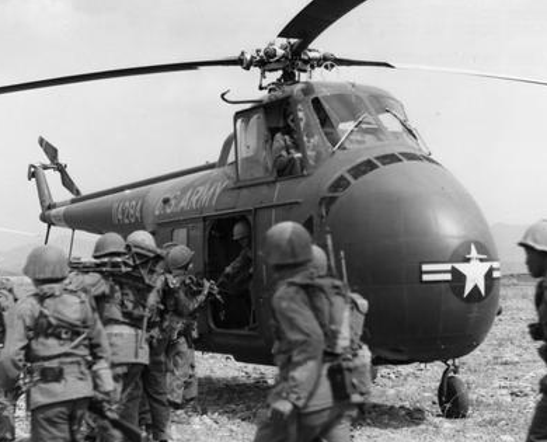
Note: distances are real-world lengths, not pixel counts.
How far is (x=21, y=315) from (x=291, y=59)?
4.22 meters

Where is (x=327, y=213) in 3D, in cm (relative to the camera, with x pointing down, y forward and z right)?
(-6, 661, 47)

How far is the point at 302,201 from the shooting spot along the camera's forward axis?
6888mm

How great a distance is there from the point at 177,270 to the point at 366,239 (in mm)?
2158

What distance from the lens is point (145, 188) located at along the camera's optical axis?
10.3m

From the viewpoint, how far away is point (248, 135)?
8.01 m

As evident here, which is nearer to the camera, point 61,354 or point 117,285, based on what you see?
point 61,354

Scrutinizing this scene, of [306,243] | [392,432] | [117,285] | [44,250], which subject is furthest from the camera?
[392,432]

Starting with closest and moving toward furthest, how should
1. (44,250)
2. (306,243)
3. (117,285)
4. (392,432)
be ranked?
(306,243), (44,250), (117,285), (392,432)

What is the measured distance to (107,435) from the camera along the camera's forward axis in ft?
16.6

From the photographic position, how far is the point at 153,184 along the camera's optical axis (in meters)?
10.3

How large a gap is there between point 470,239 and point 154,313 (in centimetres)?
268

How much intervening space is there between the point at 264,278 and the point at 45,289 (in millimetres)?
2710

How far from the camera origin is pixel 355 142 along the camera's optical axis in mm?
7150

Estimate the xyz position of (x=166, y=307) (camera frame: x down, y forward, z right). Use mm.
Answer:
(748, 6555, -919)

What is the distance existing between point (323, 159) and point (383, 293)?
1499 mm

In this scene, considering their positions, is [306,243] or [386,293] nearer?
[306,243]

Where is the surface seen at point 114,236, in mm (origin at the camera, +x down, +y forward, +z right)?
(124, 6092, -1259)

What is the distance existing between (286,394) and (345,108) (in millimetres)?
4165

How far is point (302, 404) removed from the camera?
12.1 ft

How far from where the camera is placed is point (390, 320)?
6204 mm

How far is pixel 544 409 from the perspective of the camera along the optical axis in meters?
4.21

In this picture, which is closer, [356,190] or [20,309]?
[20,309]
